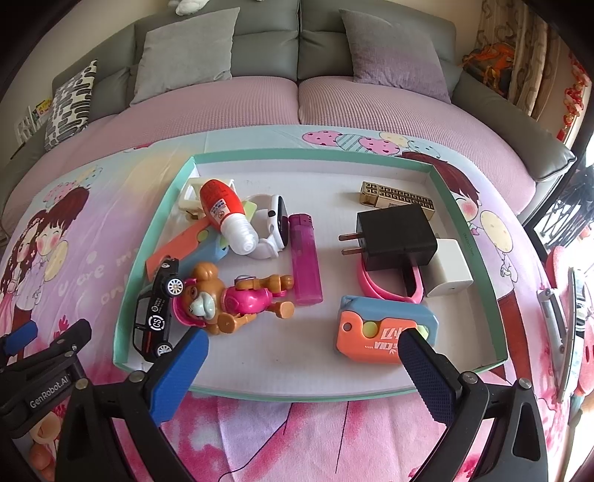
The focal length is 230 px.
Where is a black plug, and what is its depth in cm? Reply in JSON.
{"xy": [397, 236], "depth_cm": 14.3}
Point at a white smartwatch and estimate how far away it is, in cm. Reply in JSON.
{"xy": [271, 220], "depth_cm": 16.3}
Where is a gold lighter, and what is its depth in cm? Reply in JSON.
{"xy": [380, 196], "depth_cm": 20.9}
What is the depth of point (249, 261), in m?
0.18
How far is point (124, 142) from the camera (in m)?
0.35
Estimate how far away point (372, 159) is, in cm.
23.2
